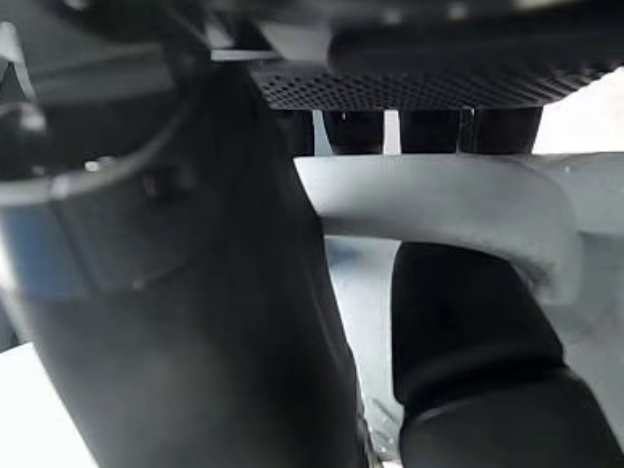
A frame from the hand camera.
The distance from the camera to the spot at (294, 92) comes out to 73 mm.
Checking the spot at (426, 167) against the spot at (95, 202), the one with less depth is the spot at (95, 202).
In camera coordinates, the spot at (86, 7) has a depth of 50 mm.
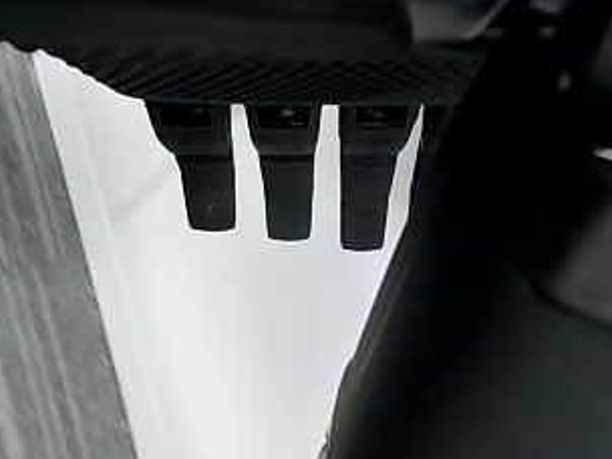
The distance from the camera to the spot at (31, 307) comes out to 569 mm.
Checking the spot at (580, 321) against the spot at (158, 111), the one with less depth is the spot at (580, 321).
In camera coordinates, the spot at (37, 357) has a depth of 560 mm.
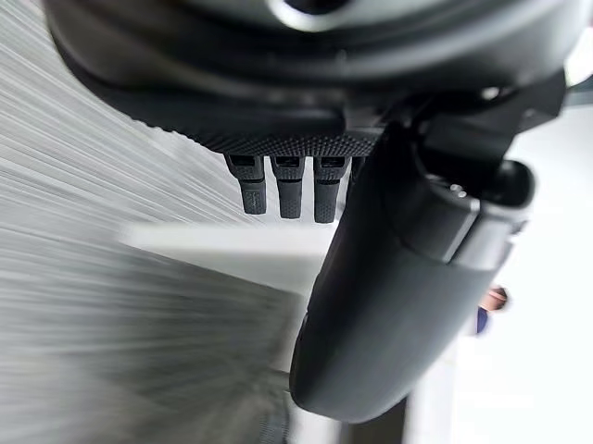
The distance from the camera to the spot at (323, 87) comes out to 41 mm.
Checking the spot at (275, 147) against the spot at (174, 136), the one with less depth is the spot at (275, 147).
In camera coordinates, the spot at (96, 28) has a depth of 38 mm.
